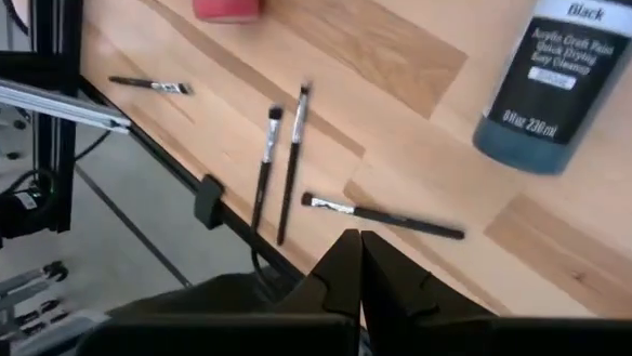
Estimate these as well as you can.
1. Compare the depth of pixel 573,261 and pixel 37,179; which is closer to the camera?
Pixel 573,261.
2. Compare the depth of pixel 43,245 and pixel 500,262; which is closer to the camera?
Pixel 500,262.
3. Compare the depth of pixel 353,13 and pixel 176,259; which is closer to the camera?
Pixel 353,13.
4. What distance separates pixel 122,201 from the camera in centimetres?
207.6cm.
